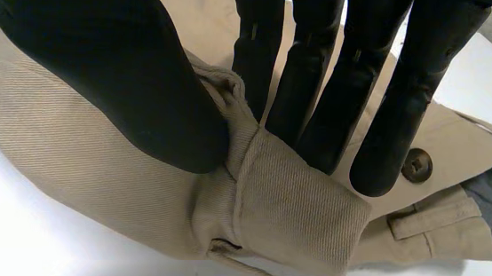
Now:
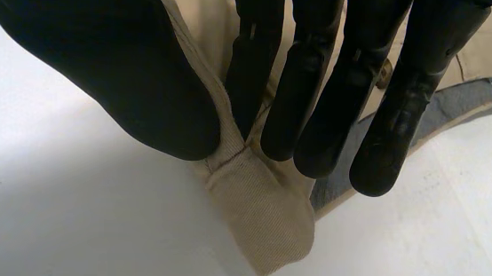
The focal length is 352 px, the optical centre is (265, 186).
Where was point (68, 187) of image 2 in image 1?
out of view
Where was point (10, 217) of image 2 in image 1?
out of view
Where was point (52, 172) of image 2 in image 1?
out of view
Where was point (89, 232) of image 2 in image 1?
out of view
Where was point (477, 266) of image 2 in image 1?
out of view
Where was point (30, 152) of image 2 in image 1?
out of view
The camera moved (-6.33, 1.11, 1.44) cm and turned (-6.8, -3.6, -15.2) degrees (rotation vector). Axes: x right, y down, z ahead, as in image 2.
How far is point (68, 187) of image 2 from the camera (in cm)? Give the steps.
Match in image 1: out of view, so can't triangulate
Depth ≈ 13.6 cm
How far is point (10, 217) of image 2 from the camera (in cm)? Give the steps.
Match in image 1: out of view, so can't triangulate
Depth ≈ 12.6 cm
